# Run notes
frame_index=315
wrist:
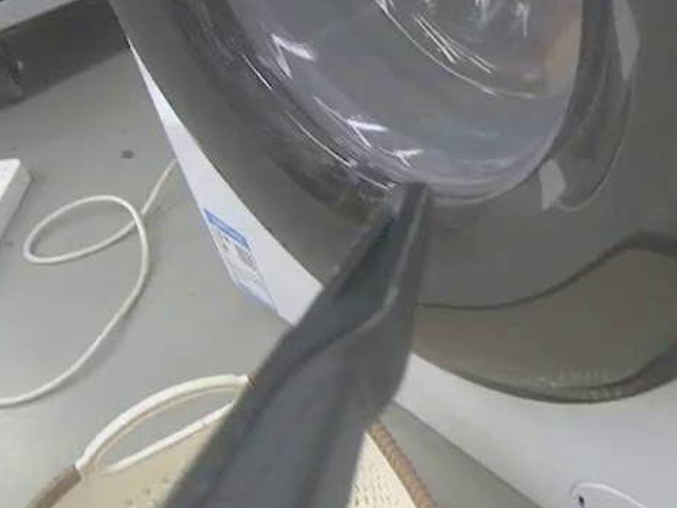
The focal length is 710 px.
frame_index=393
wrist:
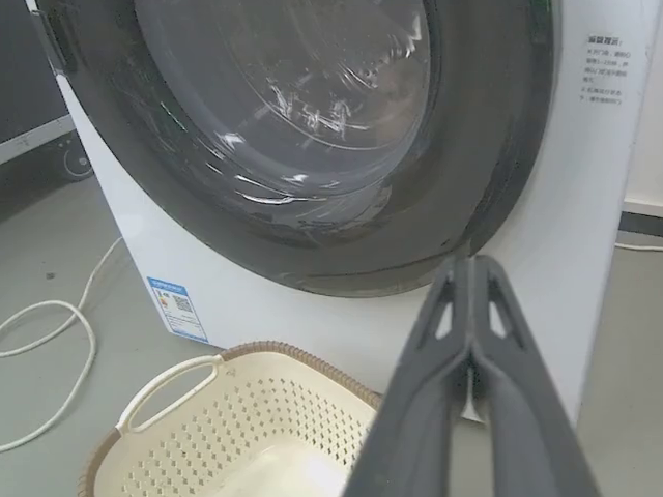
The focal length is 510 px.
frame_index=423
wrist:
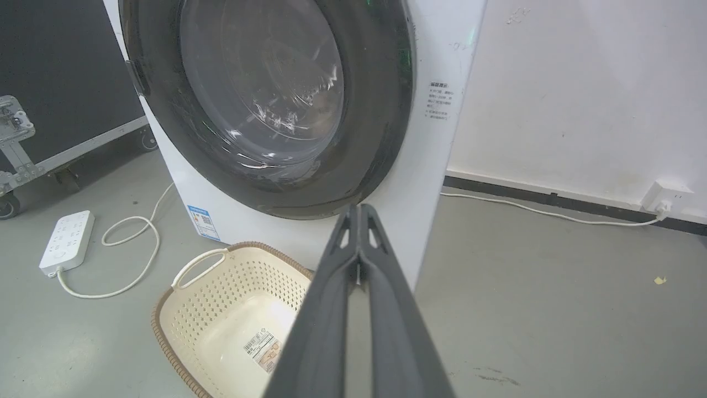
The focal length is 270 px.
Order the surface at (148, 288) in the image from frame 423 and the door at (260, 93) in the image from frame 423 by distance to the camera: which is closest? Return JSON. {"answer": "door at (260, 93) in the image from frame 423"}
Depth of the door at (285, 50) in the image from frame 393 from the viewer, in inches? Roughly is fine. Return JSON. {"answer_in": 20}
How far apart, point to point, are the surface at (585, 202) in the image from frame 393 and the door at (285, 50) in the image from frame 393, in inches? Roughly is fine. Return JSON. {"answer_in": 13}
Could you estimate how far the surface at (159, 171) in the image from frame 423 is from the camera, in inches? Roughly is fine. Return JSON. {"answer_in": 44}
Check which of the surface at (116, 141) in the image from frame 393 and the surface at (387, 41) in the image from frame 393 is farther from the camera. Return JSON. {"answer": "surface at (116, 141) in the image from frame 393"}
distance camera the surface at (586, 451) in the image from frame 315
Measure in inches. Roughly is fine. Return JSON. {"answer_in": 18}
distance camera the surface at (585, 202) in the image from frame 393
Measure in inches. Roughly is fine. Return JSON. {"answer_in": 15}
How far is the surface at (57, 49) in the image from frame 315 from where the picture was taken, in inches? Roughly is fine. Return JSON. {"answer_in": 56}
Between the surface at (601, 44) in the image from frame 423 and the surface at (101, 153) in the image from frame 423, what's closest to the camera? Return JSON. {"answer": "surface at (601, 44) in the image from frame 423"}
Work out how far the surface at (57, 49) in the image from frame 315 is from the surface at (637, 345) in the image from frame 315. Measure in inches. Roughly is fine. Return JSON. {"answer_in": 54}
